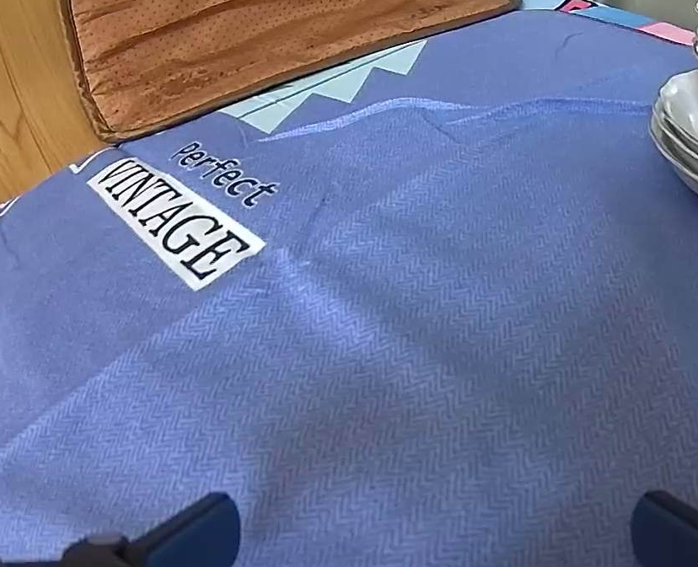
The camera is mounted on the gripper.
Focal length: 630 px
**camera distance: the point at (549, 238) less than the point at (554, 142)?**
yes

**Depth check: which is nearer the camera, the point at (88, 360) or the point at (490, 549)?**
the point at (490, 549)

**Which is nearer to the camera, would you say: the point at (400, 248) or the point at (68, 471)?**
the point at (68, 471)

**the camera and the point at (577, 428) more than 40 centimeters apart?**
no

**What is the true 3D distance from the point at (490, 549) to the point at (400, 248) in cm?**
12.0 centimeters

